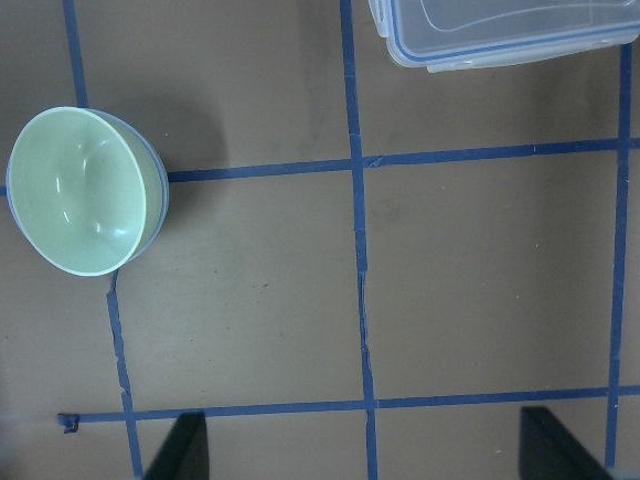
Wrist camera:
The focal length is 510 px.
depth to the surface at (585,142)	453 millimeters
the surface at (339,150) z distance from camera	466 millimeters
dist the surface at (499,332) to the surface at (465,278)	65 millimeters
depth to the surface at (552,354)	496 millimeters
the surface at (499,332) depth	494 millimeters
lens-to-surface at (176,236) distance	492 millimeters
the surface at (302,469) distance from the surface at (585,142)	423 millimeters
